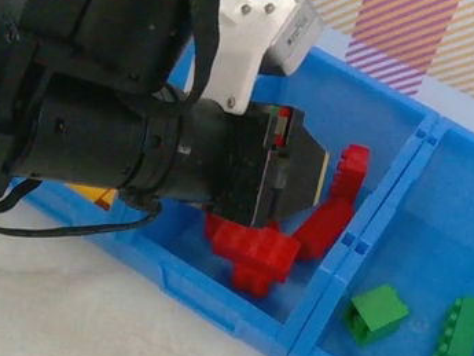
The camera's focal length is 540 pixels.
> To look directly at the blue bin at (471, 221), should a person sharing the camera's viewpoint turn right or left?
Right
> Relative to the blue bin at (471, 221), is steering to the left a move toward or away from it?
Away from
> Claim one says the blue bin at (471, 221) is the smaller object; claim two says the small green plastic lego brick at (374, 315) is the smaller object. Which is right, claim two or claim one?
Claim two
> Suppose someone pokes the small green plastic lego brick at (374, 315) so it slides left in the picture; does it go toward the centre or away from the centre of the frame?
Toward the centre
